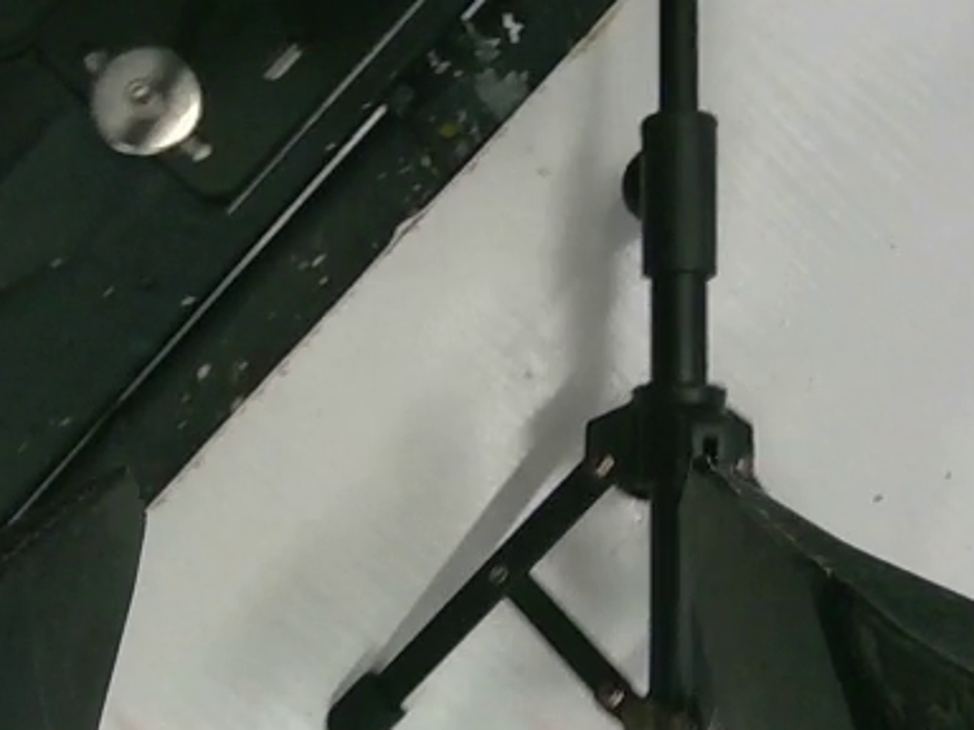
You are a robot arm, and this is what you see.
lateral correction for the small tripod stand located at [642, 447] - Right.
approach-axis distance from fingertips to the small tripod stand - 5.6 cm.
